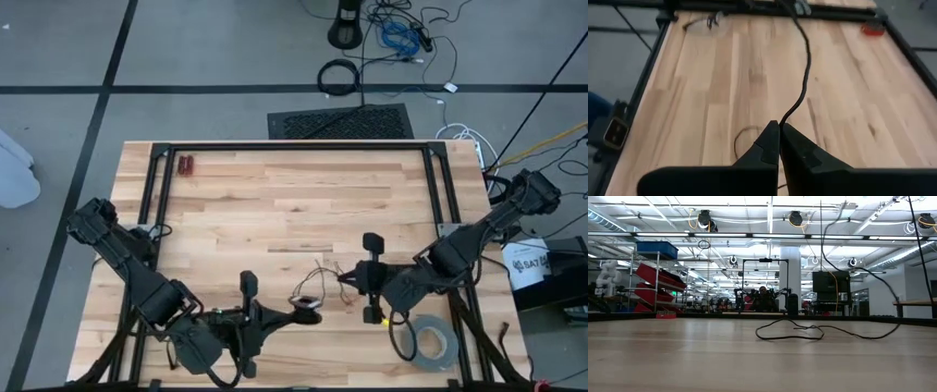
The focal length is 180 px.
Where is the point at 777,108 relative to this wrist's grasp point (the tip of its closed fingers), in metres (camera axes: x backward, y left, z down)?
(-0.286, -0.022, 0.002)

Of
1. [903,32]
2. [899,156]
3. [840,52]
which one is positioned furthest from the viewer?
[903,32]

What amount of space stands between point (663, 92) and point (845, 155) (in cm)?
40.4

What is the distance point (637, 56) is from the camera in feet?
4.616

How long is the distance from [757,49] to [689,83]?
20.4cm

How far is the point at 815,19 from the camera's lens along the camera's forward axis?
0.611 m

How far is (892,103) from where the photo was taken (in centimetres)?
44.0

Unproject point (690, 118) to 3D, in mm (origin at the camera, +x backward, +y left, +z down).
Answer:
(-358, 149, 39)

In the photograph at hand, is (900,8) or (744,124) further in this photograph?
(900,8)

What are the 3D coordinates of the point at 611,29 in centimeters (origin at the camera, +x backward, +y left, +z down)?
(-153.3, 132.6, -60.8)

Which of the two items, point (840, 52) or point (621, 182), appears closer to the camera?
point (621, 182)

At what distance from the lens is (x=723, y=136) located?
0.345m

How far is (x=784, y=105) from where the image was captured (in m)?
0.401

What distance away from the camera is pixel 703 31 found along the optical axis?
50.9 cm

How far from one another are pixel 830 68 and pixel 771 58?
0.541ft

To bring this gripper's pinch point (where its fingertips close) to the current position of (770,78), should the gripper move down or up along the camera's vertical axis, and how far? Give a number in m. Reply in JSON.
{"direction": "up", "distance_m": 0.069}

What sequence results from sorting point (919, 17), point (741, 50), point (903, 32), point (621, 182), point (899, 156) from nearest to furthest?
point (621, 182), point (899, 156), point (741, 50), point (903, 32), point (919, 17)

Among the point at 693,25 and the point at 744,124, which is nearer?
the point at 744,124

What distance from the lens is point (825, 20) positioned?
61.3 cm

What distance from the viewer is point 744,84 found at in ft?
1.385

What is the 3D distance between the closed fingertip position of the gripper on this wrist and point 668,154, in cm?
28.5

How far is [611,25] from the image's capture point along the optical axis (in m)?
1.562

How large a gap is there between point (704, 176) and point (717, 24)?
1.768ft

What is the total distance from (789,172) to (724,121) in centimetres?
29.4

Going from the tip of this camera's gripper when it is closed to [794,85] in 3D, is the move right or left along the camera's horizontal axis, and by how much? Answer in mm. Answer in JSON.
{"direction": "right", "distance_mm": 68}

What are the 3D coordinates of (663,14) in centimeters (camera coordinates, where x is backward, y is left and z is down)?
(-52.7, 30.0, -25.5)

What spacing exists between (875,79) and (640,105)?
22.63 inches
